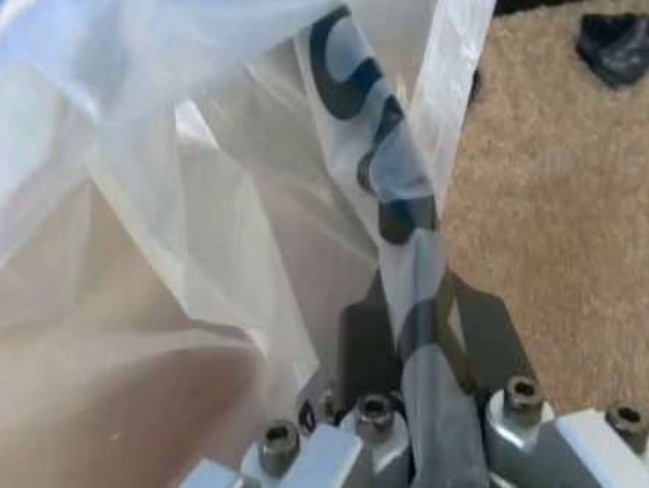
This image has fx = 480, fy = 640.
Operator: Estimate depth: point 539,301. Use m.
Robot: 0.319
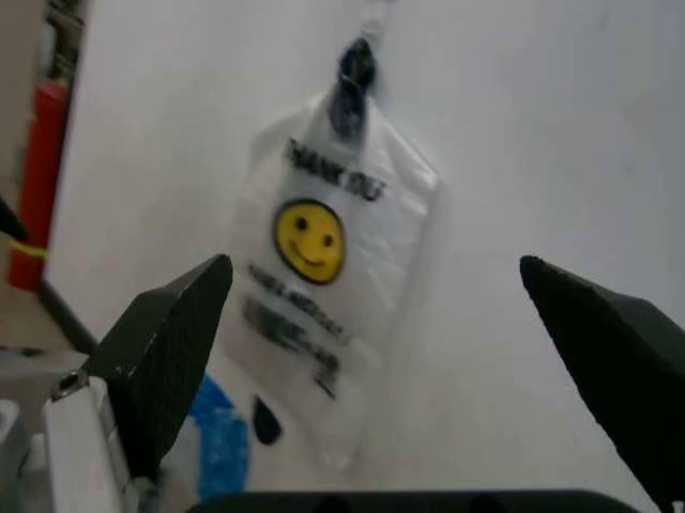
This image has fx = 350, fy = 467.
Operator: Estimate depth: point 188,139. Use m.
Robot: 0.650
